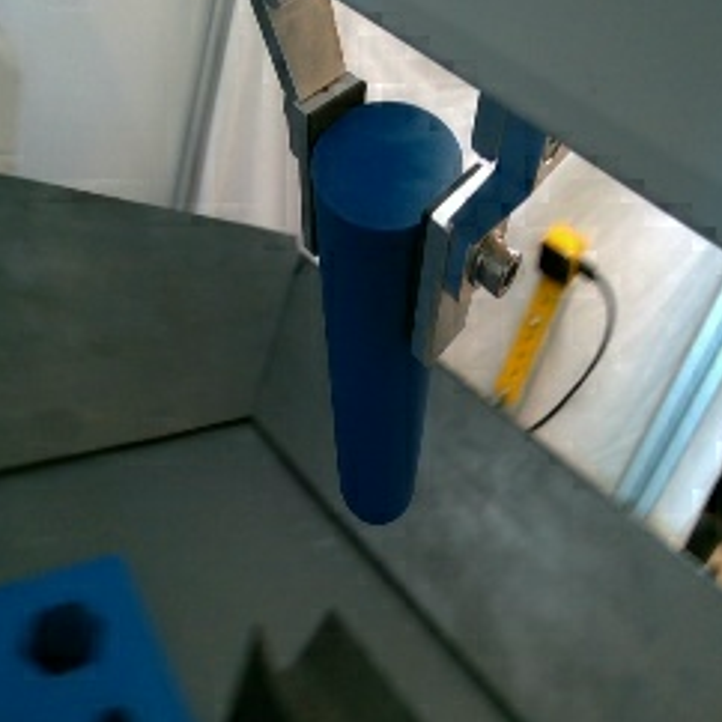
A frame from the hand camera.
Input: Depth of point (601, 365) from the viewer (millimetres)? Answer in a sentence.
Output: The depth is 590 millimetres.
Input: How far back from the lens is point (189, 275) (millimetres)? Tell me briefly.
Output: About 567 millimetres.
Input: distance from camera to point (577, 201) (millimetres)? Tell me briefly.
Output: Close to 603 millimetres.
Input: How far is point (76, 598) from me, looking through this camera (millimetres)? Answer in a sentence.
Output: I'd estimate 287 millimetres.
